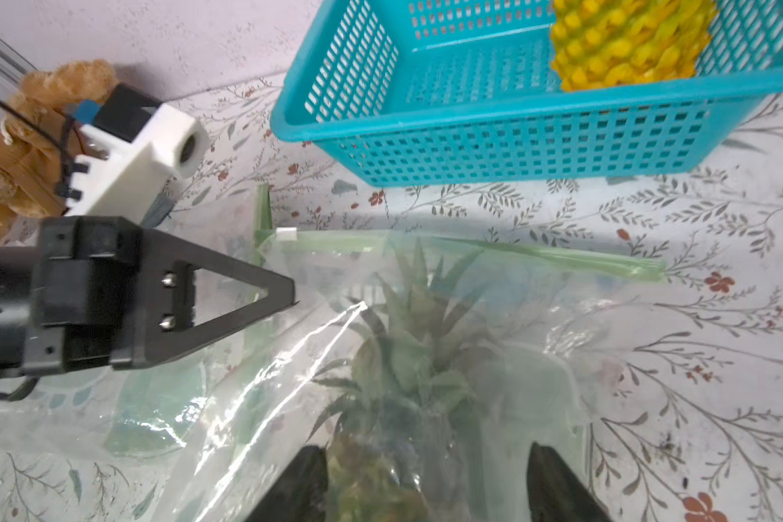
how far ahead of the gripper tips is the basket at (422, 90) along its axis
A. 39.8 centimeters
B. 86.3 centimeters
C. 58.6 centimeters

A

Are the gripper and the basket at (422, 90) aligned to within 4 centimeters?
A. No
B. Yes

A

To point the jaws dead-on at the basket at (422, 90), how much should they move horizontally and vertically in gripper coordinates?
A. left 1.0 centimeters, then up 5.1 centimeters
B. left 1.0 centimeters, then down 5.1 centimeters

A

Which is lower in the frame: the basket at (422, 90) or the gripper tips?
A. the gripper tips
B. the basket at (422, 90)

A

